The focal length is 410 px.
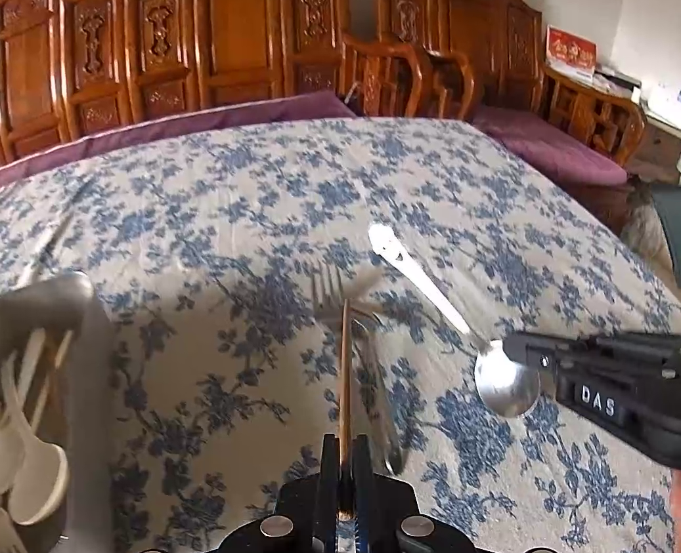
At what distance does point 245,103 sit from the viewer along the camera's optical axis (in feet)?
3.903

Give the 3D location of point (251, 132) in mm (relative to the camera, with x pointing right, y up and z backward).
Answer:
(-144, 241, -629)

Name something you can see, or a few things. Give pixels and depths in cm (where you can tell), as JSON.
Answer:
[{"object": "brown wooden chopstick", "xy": [345, 380]}, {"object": "flowered tablecloth", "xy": [229, 216], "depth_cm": 41.8}, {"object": "steel tray", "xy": [91, 419], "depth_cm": 18.9}]

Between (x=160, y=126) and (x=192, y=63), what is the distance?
0.256 metres

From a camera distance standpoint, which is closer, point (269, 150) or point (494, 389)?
point (494, 389)

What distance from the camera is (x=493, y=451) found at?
22.2 cm

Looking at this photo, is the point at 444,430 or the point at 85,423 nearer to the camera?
the point at 85,423

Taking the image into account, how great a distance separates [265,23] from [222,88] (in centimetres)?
25.8

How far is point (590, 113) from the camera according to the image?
3.806ft

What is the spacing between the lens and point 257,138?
23.87 inches

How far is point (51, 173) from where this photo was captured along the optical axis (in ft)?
1.802

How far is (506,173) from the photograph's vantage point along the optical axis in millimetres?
567

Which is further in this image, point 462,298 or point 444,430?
point 462,298

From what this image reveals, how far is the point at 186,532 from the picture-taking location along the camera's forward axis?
0.173m

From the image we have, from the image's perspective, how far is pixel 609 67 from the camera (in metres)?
1.483

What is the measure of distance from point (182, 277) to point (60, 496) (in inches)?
8.46

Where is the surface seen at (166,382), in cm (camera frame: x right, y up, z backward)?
(-12.0, -6.8, -25.1)

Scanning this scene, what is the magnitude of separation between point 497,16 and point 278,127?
3.927 feet
